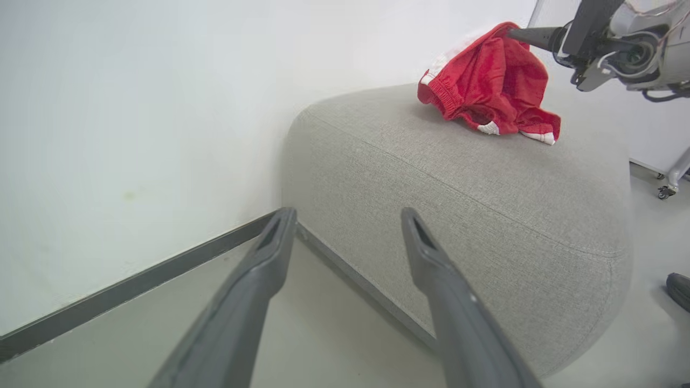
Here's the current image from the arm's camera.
Distance from camera: which is greater, the white wall near <135, 108> or the point at <453, 300>?
white wall near <135, 108>
Distance from camera: which is greater, the point at <59, 196> or the point at <215, 119>?
point at <215, 119>
Distance from camera: which is greater, the point at <54, 250> or the point at <117, 299>?
point at <117, 299>
i need the depth for the point at <345, 246>
Measure in centimeters. Roughly is fine. Just the number.
47
What's the camera depth reading for the point at <101, 230>? Measure in centimeters. Roughly is fine. Just the number.
39
